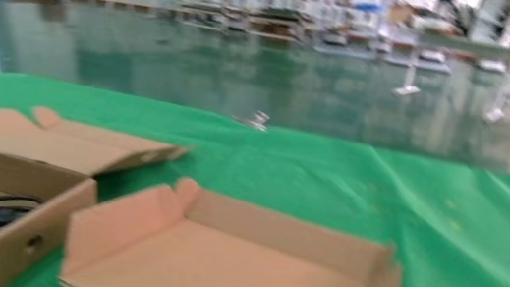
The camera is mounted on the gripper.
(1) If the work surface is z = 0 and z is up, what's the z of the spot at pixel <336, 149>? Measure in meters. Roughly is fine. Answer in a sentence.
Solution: It's 0.03 metres up.
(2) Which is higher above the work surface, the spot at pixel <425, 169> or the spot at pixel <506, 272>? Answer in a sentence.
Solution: The spot at pixel <425, 169> is higher.
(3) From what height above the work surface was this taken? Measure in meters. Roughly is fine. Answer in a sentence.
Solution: The camera is at 0.18 metres.
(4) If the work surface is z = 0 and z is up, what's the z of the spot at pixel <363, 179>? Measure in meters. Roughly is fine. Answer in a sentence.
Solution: Its height is 0.02 metres.
